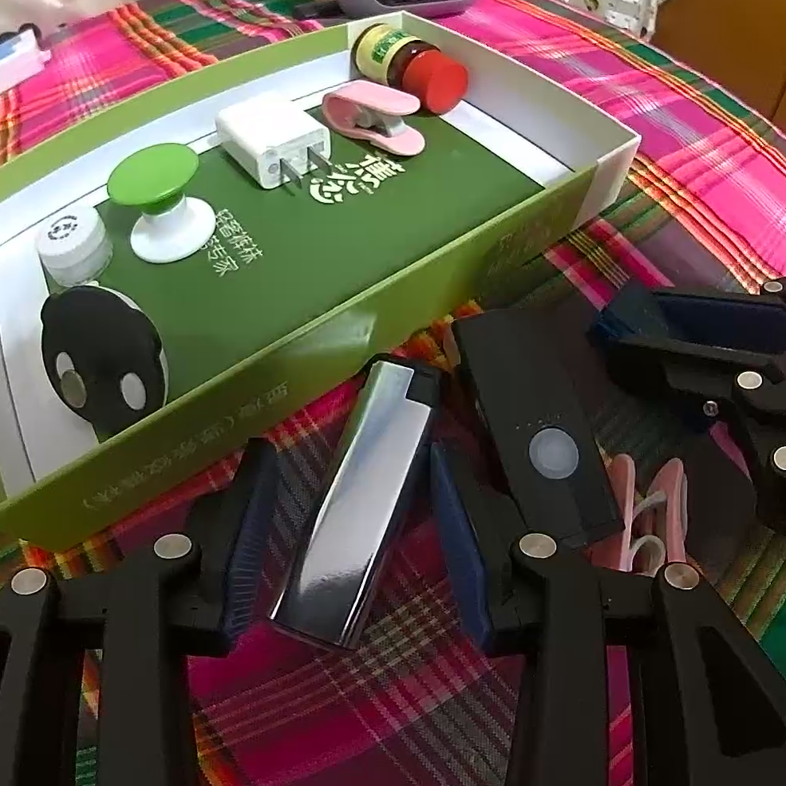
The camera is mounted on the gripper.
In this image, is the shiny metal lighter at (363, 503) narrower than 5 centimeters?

yes

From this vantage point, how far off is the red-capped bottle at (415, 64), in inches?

7.8 inches

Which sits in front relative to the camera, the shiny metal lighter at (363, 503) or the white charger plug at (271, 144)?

the shiny metal lighter

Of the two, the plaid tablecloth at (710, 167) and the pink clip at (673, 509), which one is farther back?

the plaid tablecloth

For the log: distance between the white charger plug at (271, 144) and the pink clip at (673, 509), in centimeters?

17.4 centimeters

